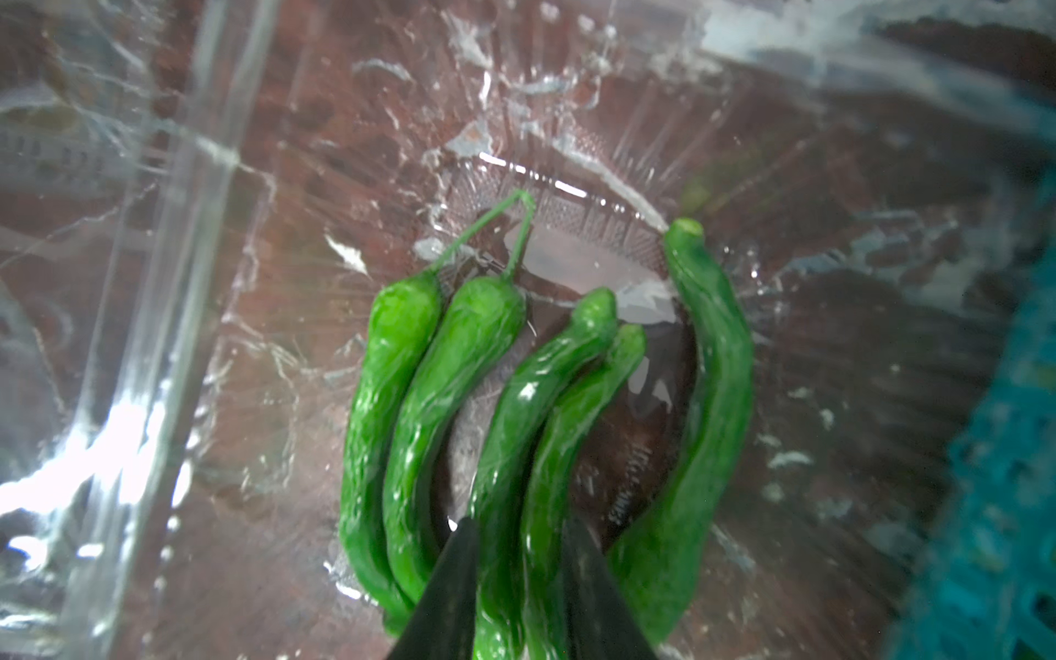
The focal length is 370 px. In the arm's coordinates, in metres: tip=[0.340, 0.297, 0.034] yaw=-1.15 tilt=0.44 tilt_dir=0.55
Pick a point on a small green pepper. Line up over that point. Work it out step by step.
Small green pepper: pixel (588, 395)
Going straight down, the gripper lands at: (521, 531)
Error right in the picture ~ 0.018 m
Error up in the picture ~ 0.033 m
Picture right, in the arm's axes = (cos(yaw), sin(yaw)) = (cos(-1.15), sin(-1.15)) = (0.408, -0.913)
Picture up, in the arm's axes = (-sin(yaw), cos(yaw)) = (0.913, 0.408)
Move = error right * picture right + error up * picture up = 0.018 * (0.408, -0.913) + 0.033 * (0.913, 0.408) = (0.037, -0.003) m
Goal = tip + move = (0.340, 0.297) + (0.037, -0.003) = (0.377, 0.294) m
Length of the move = sqrt(0.037**2 + (-0.003)**2) = 0.037 m
Lined up to begin with (within 0.02 m)? 0.037 >= 0.02, so no
